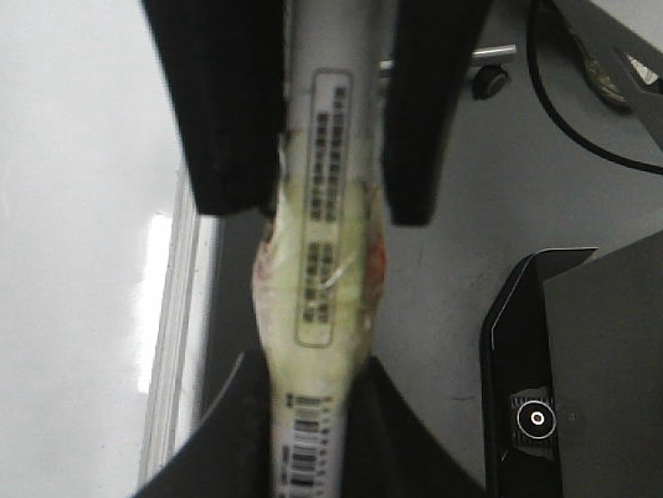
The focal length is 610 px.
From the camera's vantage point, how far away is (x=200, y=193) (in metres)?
0.087

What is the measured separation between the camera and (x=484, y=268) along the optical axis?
3.720ft

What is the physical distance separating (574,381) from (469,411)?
0.928ft

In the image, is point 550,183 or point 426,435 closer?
point 426,435

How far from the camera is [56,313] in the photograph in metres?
0.220

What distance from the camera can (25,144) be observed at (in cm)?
23.1

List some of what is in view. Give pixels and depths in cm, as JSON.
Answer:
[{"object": "white marker", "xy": [330, 201], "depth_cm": 8.3}]

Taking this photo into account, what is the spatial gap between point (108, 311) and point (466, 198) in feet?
3.364

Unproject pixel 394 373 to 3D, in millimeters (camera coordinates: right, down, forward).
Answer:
(110, 219, 1098)

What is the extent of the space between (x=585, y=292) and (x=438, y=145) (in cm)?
74.6

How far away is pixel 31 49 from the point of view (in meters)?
0.243

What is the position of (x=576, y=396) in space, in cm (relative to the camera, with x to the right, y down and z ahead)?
(30.5, 18.4, 78.9)

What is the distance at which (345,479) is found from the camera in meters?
0.101

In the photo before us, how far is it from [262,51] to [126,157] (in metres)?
0.191

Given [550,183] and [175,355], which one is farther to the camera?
[550,183]

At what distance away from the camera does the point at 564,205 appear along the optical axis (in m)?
1.156

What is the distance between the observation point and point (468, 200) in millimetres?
1185

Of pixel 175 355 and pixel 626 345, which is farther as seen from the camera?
pixel 626 345
